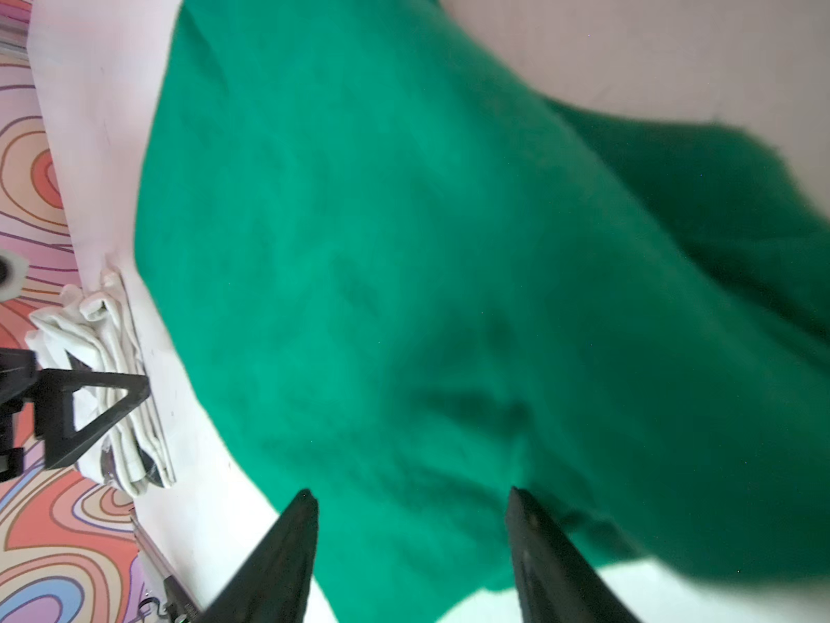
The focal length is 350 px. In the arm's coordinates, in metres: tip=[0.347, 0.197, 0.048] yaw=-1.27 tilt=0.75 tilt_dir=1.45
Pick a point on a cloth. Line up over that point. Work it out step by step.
Cloth: pixel (83, 332)
Going straight down, the gripper lands at: (473, 448)
Error right in the picture ≈ -0.425 m
Error up in the picture ≈ -0.018 m (measured parallel to the ground, though from here the point appears above the landing spot)
Picture right, in the arm's axes = (cos(yaw), sin(yaw)) = (cos(-1.27), sin(-1.27)) = (0.296, -0.955)
Picture up, in the arm's axes = (-sin(yaw), cos(yaw)) = (0.955, 0.296)
Move = error right × picture right + error up × picture up = -0.425 × (0.296, -0.955) + (-0.018) × (0.955, 0.296) = (-0.143, 0.401) m
Goal = tip + move = (0.347, 0.197) + (-0.143, 0.401) = (0.204, 0.598) m
Length of the move = √((-0.143)² + 0.401²) = 0.426 m
Lined up before moving (within 0.02 m)? 0.426 ≥ 0.02, so no
